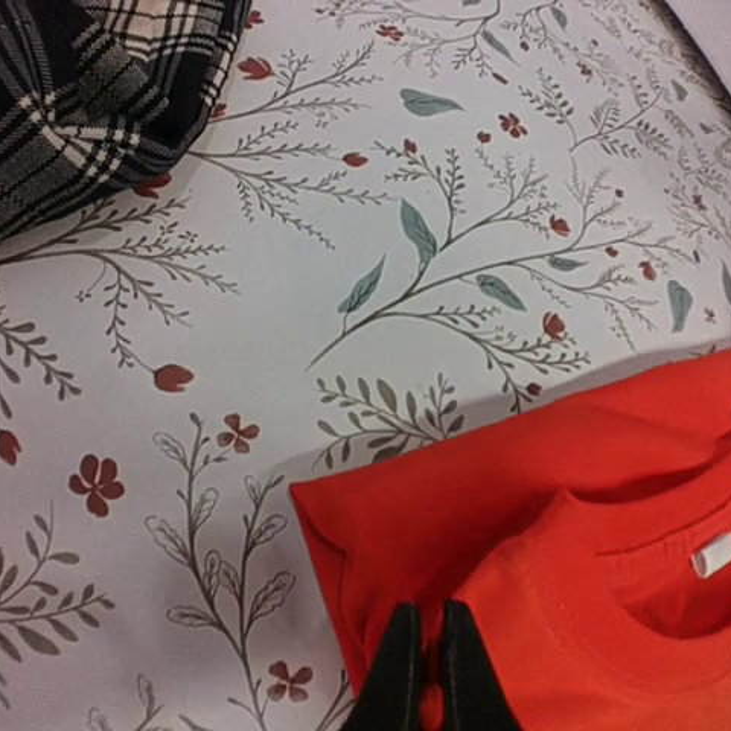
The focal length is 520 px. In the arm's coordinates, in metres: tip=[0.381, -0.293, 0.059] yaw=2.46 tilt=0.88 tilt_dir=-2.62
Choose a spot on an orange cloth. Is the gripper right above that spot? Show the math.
Orange cloth: at (562, 518)
Spot straight below the gripper: (379, 604)
Gap right in the image ≈ 0.046 m
Gap up in the image ≈ 0.022 m
Image right, in the arm's axes = (cos(yaw), sin(yaw)) = (cos(2.46), sin(2.46)) = (-0.777, 0.630)
Image up, in the arm's axes = (-sin(yaw), cos(yaw)) = (-0.630, -0.777)
Move = gap right × image right + gap up × image up = 0.046 × (-0.777, 0.630) + 0.022 × (-0.630, -0.777) = (-0.050, 0.012) m
Goal = tip + move = (0.381, -0.293) + (-0.050, 0.012) = (0.331, -0.281) m
Length of the move = √((-0.050)² + 0.012²) = 0.051 m
Lined up (within 0.02 m)? 0.051 ≥ 0.02, so no
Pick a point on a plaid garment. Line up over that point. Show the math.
Plaid garment: at (78, 98)
Spot straight below the gripper: (379, 604)
Gap right in the image ≈ -0.106 m
Gap up in the image ≈ 0.130 m
Image right, in the arm's axes = (cos(yaw), sin(yaw)) = (cos(2.46), sin(2.46)) = (-0.777, 0.630)
Image up, in the arm's axes = (-sin(yaw), cos(yaw)) = (-0.630, -0.777)
Move = gap right × image right + gap up × image up = -0.106 × (-0.777, 0.630) + 0.130 × (-0.630, -0.777) = (0.000, -0.168) m
Goal = tip + move = (0.381, -0.293) + (0.000, -0.168) = (0.381, -0.461) m
Length of the move = √(0.000² + (-0.168)²) = 0.168 m
Lined up to begin with (within 0.02 m)? 0.168 ≥ 0.02, so no
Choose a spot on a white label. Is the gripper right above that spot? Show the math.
White label: at (715, 556)
Spot straight below the gripper: (379, 604)
Gap right in the image ≈ 0.130 m
Gap up in the image ≈ 0.004 m
Image right, in the arm's axes = (cos(yaw), sin(yaw)) = (cos(2.46), sin(2.46)) = (-0.777, 0.630)
Image up, in the arm's axes = (-sin(yaw), cos(yaw)) = (-0.630, -0.777)
Move = gap right × image right + gap up × image up = 0.130 × (-0.777, 0.630) + 0.004 × (-0.630, -0.777) = (-0.104, 0.079) m
Goal = tip + move = (0.381, -0.293) + (-0.104, 0.079) = (0.277, -0.214) m
Length of the move = √((-0.104)² + 0.079²) = 0.131 m
Lined up (within 0.02 m)? 0.131 ≥ 0.02, so no
